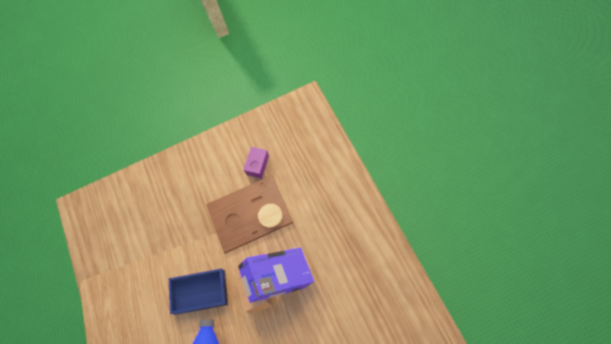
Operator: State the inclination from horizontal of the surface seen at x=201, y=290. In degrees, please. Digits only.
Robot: 0
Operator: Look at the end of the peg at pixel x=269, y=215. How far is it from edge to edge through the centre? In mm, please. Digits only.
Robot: 53
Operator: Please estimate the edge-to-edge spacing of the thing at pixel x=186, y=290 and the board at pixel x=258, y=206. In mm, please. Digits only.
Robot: 37
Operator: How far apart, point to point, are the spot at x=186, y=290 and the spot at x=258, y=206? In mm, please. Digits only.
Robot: 236
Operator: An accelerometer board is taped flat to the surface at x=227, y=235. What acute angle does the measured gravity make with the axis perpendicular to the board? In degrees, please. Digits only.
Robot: 0
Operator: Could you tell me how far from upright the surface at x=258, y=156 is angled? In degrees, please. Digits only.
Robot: 89
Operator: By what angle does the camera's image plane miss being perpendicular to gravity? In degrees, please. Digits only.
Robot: 23
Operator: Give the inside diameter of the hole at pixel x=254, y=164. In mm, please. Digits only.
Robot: 20
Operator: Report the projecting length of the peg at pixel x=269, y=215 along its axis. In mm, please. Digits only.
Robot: 9
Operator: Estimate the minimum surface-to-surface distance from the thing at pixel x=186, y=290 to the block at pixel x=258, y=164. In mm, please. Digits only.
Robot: 223
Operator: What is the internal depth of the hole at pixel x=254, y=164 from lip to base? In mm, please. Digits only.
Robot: 3
